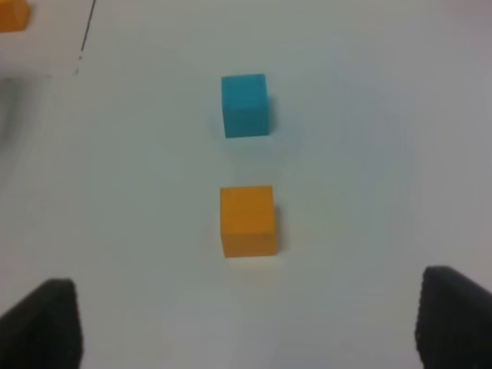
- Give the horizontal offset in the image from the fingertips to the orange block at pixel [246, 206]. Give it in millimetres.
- Around 13 mm right.
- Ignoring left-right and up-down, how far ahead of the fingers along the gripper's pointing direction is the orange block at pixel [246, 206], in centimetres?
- 23.4 cm ahead.
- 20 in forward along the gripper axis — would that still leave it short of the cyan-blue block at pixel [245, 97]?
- nope
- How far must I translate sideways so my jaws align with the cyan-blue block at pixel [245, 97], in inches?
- It's 0.6 in right.
